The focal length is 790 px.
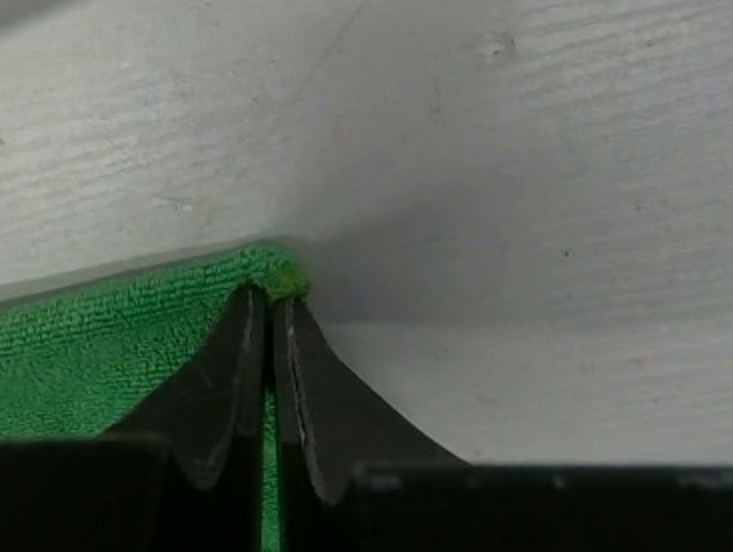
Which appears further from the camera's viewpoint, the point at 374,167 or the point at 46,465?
the point at 374,167

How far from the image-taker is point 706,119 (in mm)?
126

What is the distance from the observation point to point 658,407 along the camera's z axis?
159 millimetres

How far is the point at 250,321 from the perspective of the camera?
0.405ft

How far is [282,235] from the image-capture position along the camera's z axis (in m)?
0.143

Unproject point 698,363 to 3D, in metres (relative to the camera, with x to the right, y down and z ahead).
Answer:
(0.060, 0.016, 0.152)

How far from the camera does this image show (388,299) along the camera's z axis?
0.489 ft

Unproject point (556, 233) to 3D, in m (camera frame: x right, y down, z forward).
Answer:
(0.032, -0.008, 0.139)

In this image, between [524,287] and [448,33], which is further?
[524,287]

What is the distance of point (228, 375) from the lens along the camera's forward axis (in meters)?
0.099

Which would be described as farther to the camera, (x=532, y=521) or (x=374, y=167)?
(x=374, y=167)

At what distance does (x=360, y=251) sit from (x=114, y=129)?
1.93 inches

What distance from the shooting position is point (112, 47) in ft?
0.410

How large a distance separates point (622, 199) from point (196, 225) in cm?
7.4

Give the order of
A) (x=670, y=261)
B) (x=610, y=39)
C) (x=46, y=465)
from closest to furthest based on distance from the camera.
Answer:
(x=46, y=465), (x=610, y=39), (x=670, y=261)

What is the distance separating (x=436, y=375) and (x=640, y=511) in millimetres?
124

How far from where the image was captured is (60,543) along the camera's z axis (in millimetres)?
31

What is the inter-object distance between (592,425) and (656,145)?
6.0 centimetres

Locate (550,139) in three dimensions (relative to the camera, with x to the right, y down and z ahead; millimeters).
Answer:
(29, -22, 130)

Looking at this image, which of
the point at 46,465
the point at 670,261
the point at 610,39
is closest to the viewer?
the point at 46,465

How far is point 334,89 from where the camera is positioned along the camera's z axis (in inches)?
5.01

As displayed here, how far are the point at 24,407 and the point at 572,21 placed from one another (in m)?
0.135

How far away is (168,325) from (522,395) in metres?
0.071
